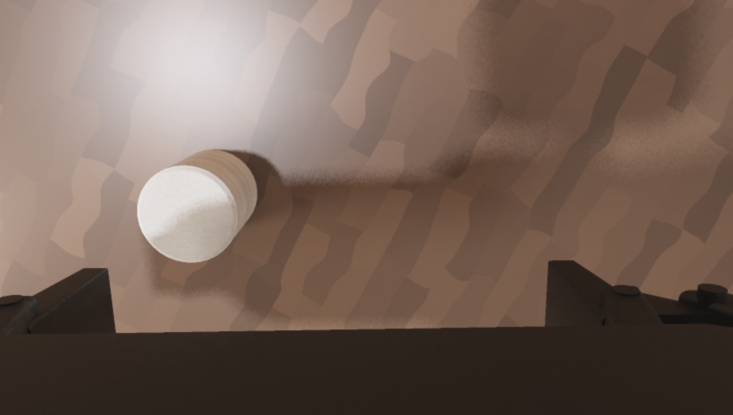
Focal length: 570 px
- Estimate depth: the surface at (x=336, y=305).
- I'd say 18.2cm.
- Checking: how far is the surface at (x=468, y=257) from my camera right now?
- Roughly 17.8cm from the viewpoint.
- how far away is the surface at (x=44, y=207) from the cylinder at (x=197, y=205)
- About 6.3cm, straight-line.
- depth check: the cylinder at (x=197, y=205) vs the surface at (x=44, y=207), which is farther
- The surface at (x=44, y=207) sits farther back.
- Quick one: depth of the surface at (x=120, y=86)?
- Roughly 16.5cm from the viewpoint.
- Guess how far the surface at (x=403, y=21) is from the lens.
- I'd say 16.1cm.
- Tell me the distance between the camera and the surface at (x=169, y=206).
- Somewhere near 14.4cm.
